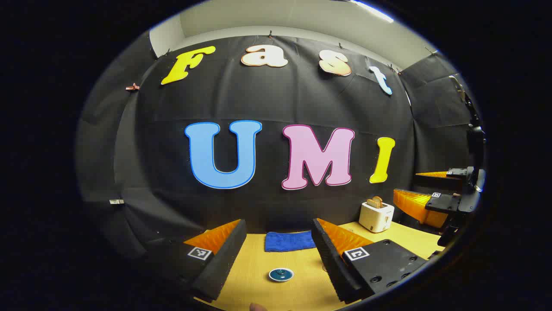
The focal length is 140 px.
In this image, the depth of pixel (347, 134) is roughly 59cm.
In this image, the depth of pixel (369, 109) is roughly 60cm.
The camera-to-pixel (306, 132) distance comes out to 57cm.
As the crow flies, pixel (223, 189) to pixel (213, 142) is 23cm.
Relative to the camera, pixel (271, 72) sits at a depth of 57cm.
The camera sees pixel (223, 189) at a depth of 55cm.
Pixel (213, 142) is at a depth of 52cm.
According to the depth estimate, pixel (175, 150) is 49cm from the camera.
